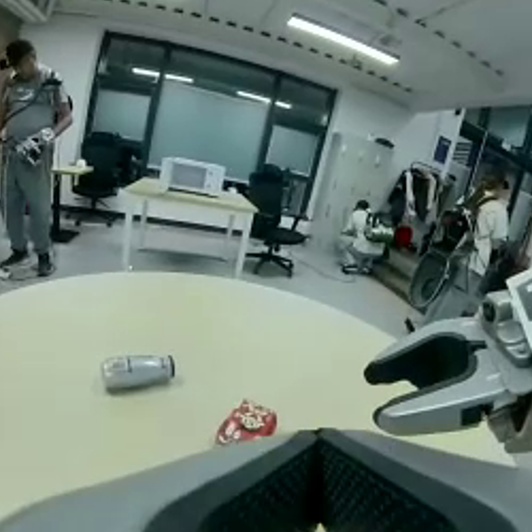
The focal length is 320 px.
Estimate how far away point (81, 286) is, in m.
0.633
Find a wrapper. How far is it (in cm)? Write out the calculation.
Position in the image: (245, 422)
Endpoints: (221, 424), (276, 415)
Apparent size = √((276 - 221)² + (424 - 415)²) = 56 px
True size ≈ 7.2 cm
Depth = focal length · true size / apparent size = 320 · 7.2 / 56 = 41.1 cm
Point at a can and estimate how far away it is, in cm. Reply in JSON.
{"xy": [137, 371], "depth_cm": 41.1}
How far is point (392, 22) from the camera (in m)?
2.494
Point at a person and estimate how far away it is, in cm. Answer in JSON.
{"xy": [28, 162], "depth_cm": 175.0}
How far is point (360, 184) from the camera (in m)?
4.573
